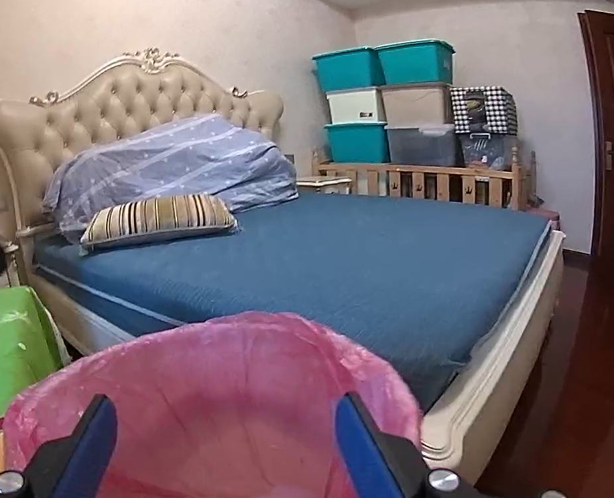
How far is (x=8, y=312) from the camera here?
42.0cm

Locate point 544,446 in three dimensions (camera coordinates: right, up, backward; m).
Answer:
(0.875, -0.638, -1.142)

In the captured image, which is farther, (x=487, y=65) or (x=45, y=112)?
(x=487, y=65)

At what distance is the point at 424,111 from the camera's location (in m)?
2.949

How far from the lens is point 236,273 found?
978mm

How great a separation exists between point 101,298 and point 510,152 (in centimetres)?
274.9

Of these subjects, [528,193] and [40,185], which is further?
[528,193]

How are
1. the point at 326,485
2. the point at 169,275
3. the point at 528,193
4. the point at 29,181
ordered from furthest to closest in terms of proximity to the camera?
the point at 528,193
the point at 29,181
the point at 169,275
the point at 326,485

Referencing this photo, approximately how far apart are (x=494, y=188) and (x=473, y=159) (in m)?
0.274

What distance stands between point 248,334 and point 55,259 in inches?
58.68

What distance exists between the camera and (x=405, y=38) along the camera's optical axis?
3.734 meters

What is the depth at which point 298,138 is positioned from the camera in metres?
3.391

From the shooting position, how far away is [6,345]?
0.330m

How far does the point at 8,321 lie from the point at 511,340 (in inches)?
35.10

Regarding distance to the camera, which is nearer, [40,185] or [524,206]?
[40,185]

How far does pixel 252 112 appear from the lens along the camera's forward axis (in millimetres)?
2868

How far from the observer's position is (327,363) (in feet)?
0.935

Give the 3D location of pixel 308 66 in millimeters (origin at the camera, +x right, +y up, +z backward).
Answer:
(76, 1663, -3482)

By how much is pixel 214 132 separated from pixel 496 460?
197.2 cm

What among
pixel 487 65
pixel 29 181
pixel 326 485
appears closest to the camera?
pixel 326 485

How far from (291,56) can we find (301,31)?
1.158ft

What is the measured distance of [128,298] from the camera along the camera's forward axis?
104.0 centimetres

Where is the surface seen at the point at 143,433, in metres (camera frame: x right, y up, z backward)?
(-0.126, -0.145, -0.281)
